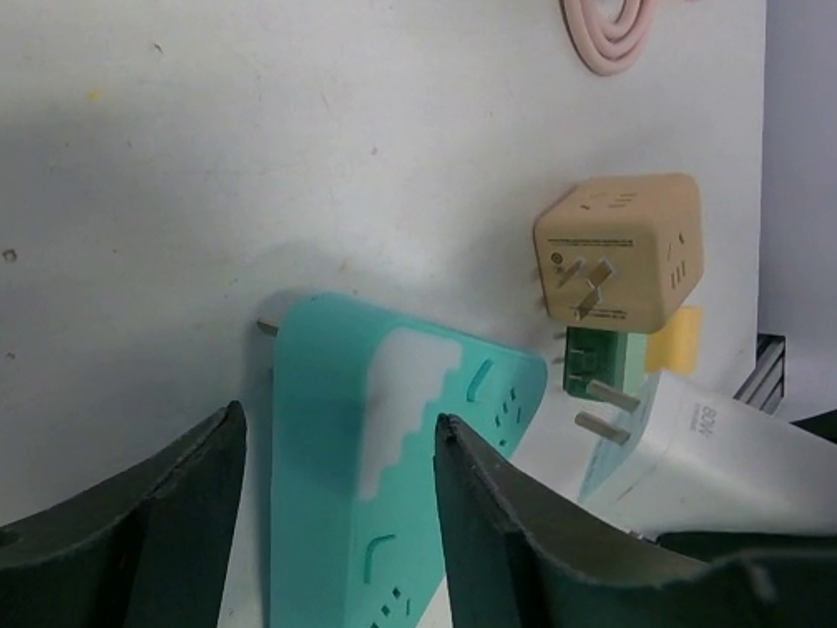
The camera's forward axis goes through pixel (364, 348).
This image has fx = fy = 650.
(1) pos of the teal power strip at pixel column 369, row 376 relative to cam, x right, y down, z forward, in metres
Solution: (0.001, 0.007, 0.164)
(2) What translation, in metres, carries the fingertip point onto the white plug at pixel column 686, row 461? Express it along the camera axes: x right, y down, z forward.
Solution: (0.095, 0.013, 0.029)
